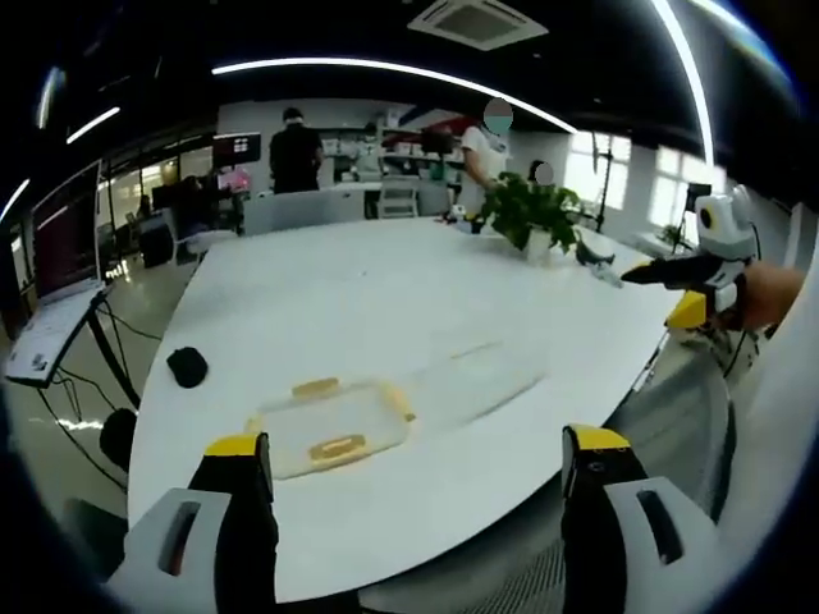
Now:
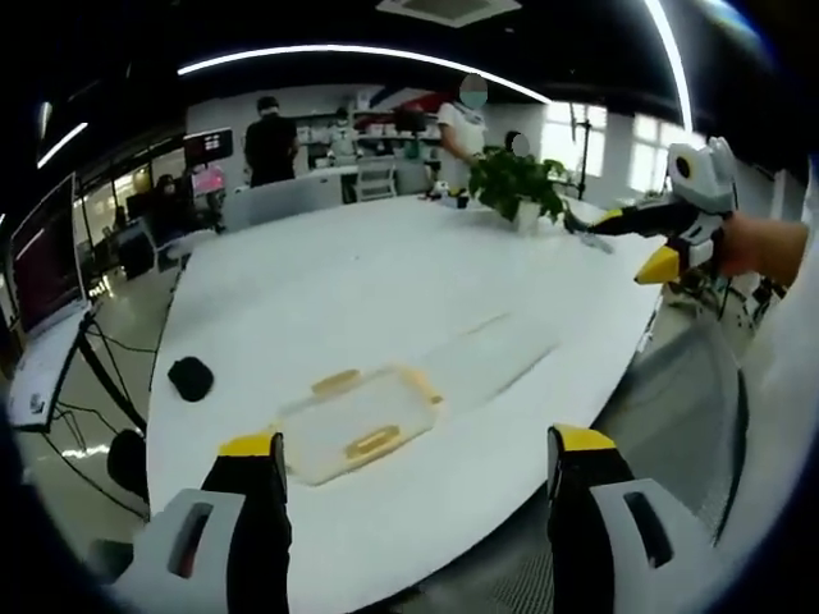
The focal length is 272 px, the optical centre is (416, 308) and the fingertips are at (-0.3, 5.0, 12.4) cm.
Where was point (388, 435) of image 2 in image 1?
[353, 443]
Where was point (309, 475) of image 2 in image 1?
[277, 470]
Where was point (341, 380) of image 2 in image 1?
[321, 387]
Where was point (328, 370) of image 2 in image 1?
[312, 375]
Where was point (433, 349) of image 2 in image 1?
[417, 369]
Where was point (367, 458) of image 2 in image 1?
[334, 462]
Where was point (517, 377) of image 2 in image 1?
[500, 404]
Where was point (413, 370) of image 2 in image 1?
[394, 387]
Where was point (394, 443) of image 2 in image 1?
[362, 452]
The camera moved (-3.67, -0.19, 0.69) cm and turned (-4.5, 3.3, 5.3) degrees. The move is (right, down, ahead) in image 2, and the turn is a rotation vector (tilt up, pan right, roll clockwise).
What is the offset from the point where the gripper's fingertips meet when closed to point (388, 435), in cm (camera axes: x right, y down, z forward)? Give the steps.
In image 1: (353, 443)
Lens distortion: noticeable, but triangulation still works here
With the camera's turn undone = (353, 443) rotated by (4.5, -3.3, -5.3) degrees = (350, 425)
Parallax in x = 350 − 388 = -38 px
Pixels from centre = 350 − 416 = -66 px
Depth = (focal length × move right − pixels from centre × move ahead) ÷ parallax = (272 × (-3.67) − (-66) × 0.69) ÷ (-38) = (-998.24 − (-45.54)) ÷ (-38) = -952.7 ÷ (-38) = 25.1 cm
Right of the camera ≈ -2.8 cm
Down from the camera ≈ 12.8 cm
From the fingertips = (right, down, depth) − fingertips = (-2.8, 12.8, 25.1) − (-0.3, 5.0, 12.4) = (-2.5, 7.8, 12.7) cm
Is that point where the fingertips would close? no
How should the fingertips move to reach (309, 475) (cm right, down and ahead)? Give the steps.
In image 1: (277, 470)
Lens distortion: too large to triangulate
Depth ≈ 22.5 cm
Right of the camera ≈ -11.0 cm
Down from the camera ≈ 17.1 cm
From the fingertips = (right, down, depth) − fingertips = (-11.0, 17.1, 22.5) − (-0.3, 5.0, 12.4) = (-10.7, 12.1, 10.1) cm
Is that point where the fingertips would close? no
